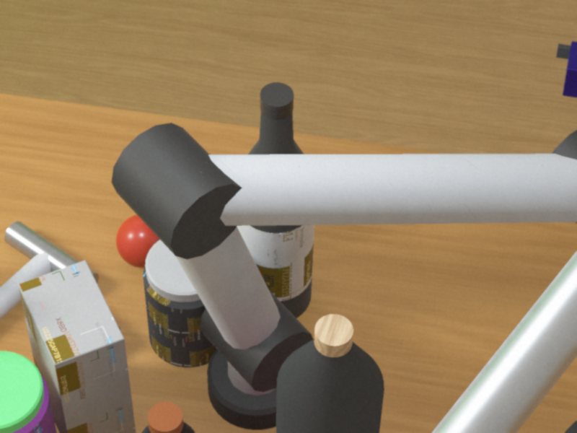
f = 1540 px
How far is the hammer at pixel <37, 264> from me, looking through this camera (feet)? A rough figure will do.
5

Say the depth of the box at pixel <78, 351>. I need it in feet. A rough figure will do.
4

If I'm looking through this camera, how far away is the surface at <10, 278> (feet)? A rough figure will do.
5

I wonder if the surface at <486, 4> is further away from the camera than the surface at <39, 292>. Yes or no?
yes

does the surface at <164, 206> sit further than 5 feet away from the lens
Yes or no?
no

